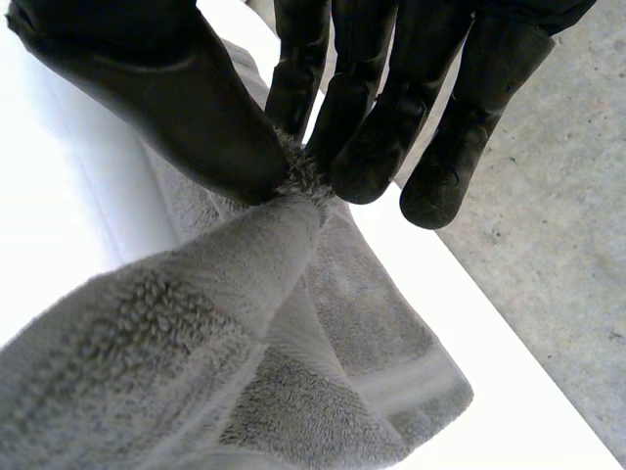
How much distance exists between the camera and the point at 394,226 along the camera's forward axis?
577mm

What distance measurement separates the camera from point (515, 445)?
0.385 metres

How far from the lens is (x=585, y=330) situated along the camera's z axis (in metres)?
0.543

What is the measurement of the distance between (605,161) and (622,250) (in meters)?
0.122

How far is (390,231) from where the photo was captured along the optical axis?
55.6 centimetres

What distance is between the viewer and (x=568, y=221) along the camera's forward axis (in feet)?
1.803

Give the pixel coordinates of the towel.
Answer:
(197, 372)

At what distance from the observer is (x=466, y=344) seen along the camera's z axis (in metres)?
0.465

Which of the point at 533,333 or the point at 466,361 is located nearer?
the point at 466,361

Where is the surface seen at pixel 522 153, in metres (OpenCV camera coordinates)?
(0.324, -0.119, 0.582)

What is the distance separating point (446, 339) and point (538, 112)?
0.374 metres

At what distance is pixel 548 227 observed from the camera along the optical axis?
56.6cm

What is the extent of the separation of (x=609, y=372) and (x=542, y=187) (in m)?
0.272

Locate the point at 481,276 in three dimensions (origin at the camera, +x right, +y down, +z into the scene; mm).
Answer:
(281, 73, 628)

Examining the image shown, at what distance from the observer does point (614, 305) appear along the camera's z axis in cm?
52.1

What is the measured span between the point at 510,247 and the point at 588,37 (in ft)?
1.013
